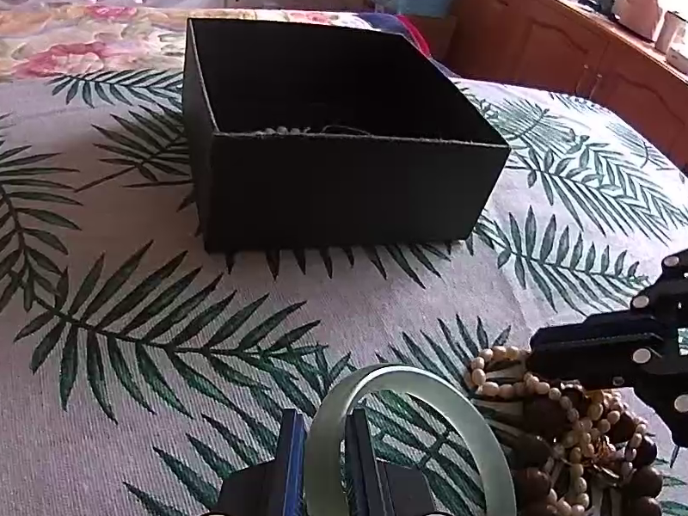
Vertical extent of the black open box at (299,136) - 57 mm.
